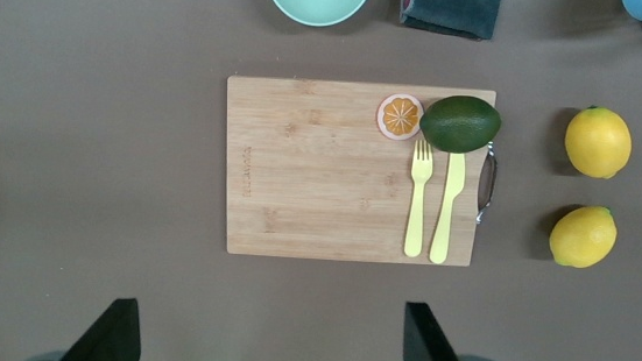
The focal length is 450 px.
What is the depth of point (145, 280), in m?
0.639
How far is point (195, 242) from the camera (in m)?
0.622
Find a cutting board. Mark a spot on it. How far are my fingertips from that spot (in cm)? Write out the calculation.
Where the fingertips would meet: pixel (276, 312), depth ≈ 16.4 cm
Cutting board: pixel (339, 169), depth ≈ 57.5 cm
Forward = object depth - fingertip depth = 57.5 - 16.4 = 41.1 cm
Right of the fingertips ≈ 5.4 cm
Down from the fingertips ≈ -3.3 cm
Distance = √(forward² + right² + down²) = √(41.1² + 5.4² + (-3.3)²) = 41.6 cm
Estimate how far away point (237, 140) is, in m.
0.570
